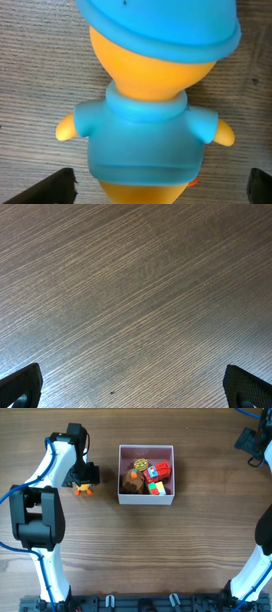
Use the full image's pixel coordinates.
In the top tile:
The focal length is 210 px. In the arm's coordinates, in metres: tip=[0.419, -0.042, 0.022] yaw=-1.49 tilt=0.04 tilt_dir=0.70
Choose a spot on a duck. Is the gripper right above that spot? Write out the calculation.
Duck: pixel (152, 110)
Going straight down, the gripper lands at: (160, 178)
Error right in the image ≈ -0.003 m
Error up in the image ≈ 0.036 m
Image right, in the arm's axes = (cos(yaw), sin(yaw)) = (cos(-1.49), sin(-1.49)) = (0.081, -0.997)
Image up, in the arm's axes = (-sin(yaw), cos(yaw)) = (0.997, 0.081)
Move = error right × image right + error up × image up = -0.003 × (0.081, -0.997) + 0.036 × (0.997, 0.081) = (0.036, 0.006) m
New position = tip + move = (0.419, -0.042) + (0.036, 0.006) = (0.455, -0.036) m
Distance to move = √(0.036² + 0.006²) = 0.036 m
Lined up (within 0.02 m)? 0.036 ≥ 0.02, so no
